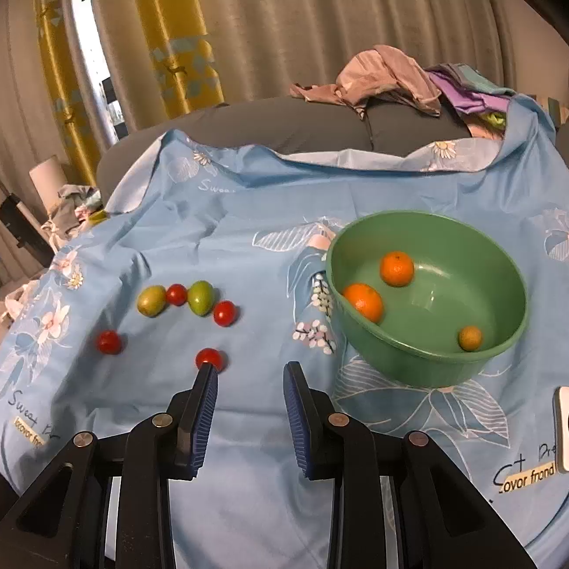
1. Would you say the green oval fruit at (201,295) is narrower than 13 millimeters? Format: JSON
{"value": false}
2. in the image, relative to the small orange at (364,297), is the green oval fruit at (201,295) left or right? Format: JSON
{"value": "left"}
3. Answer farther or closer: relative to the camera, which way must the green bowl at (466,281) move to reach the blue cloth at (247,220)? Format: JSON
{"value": "farther"}
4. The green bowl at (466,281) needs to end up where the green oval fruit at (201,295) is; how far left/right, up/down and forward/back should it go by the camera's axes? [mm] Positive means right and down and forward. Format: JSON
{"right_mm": -311, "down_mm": 16, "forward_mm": 71}
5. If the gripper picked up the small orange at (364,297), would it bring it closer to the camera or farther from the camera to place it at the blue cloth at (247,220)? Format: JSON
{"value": "farther"}
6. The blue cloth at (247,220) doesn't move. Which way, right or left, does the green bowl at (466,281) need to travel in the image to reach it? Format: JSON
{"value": "left"}
